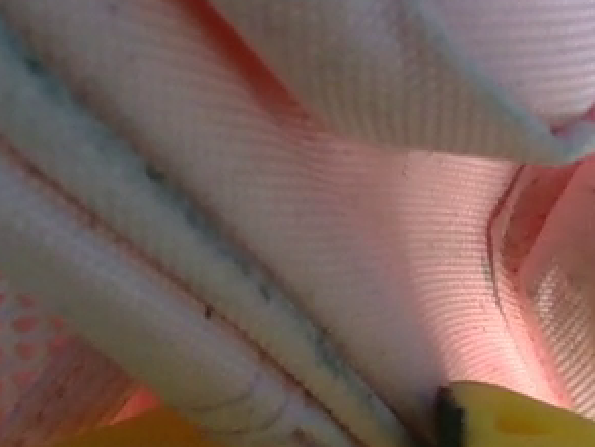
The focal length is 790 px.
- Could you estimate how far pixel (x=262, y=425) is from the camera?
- 0.076m
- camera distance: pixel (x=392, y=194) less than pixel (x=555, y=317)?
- yes
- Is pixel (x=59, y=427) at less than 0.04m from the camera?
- no
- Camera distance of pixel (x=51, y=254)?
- 0.066m
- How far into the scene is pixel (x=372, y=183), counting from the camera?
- 0.087m
